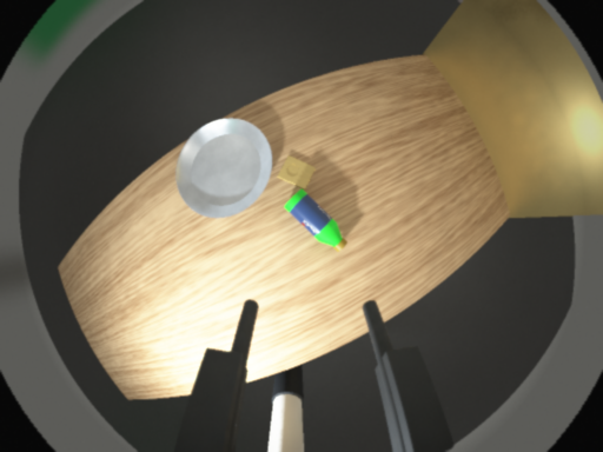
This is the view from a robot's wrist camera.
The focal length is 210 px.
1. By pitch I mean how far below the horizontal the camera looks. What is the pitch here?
89°.
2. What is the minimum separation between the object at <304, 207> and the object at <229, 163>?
54 mm.
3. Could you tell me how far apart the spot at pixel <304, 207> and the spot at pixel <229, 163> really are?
208 mm.
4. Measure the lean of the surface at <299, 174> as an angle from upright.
84°.
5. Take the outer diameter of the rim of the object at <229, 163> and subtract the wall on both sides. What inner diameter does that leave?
228 mm.
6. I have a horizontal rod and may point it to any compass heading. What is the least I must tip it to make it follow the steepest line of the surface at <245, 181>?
0°.
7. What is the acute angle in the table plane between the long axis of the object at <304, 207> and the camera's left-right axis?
44°.
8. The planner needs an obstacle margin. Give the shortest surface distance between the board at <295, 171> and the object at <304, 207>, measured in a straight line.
10 mm.
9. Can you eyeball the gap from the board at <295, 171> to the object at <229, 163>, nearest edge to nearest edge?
24 mm.
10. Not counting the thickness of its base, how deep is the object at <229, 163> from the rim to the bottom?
26 mm.
